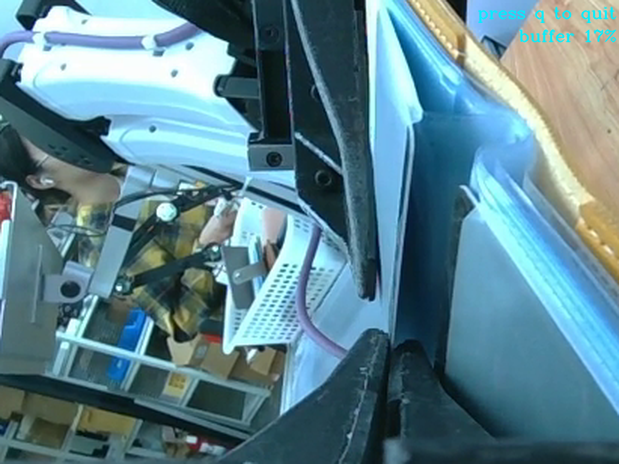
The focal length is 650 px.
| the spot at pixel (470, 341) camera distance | 10.2 cm |
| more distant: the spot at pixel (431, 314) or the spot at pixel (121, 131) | the spot at pixel (121, 131) |
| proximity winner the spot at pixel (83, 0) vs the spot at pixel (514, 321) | the spot at pixel (514, 321) |
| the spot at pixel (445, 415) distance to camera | 9.0 cm |
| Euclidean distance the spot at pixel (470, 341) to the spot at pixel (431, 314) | 1.9 cm |
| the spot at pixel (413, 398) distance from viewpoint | 9.7 cm |
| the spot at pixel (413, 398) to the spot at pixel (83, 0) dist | 73.9 cm |
